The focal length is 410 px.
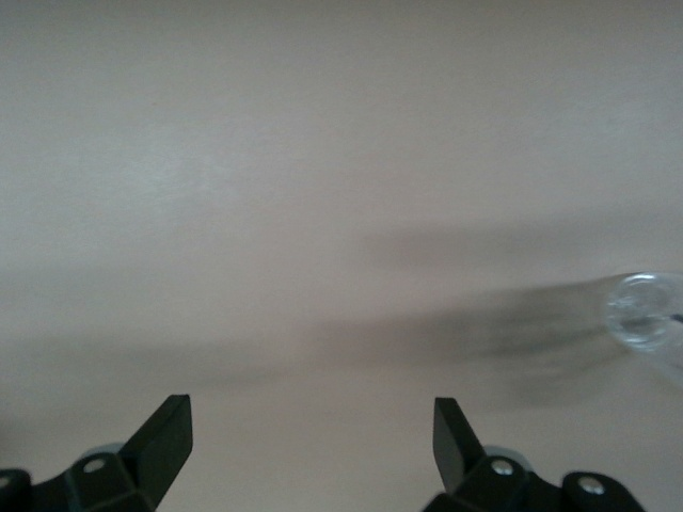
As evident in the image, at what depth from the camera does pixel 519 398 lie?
1.127 ft

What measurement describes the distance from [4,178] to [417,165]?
0.330 meters

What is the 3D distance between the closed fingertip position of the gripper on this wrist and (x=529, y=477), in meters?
0.084

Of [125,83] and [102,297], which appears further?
[102,297]

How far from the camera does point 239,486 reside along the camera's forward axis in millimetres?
364

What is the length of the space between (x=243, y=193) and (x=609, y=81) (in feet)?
0.953

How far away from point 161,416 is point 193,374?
23.5cm

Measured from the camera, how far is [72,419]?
0.358m

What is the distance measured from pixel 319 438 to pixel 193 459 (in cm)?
11.4

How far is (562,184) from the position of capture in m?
0.318

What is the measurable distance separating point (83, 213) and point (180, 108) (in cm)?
11.7

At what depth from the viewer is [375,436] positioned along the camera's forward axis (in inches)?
13.89

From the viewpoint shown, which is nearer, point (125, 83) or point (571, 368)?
point (125, 83)

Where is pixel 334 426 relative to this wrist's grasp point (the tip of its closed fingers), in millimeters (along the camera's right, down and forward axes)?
(3, 84, 189)

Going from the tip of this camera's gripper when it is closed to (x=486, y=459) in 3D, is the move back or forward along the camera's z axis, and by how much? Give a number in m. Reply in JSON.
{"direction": "back", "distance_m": 0.054}

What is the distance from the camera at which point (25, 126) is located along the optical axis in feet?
1.060

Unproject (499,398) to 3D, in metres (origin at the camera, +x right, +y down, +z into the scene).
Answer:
(0.130, 0.118, 0.344)

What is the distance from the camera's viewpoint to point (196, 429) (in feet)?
1.170

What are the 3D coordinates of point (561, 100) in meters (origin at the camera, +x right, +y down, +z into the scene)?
(0.164, -0.119, 0.309)

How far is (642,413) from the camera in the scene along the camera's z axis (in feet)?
1.124

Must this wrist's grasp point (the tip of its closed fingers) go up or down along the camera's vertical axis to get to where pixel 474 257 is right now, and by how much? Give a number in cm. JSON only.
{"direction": "up", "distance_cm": 6.0}

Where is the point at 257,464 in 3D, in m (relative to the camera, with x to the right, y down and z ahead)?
(-0.076, 0.182, 0.360)

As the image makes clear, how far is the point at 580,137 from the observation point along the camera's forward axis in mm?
312

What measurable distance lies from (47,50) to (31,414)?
0.303 metres

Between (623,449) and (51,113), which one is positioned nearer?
(51,113)
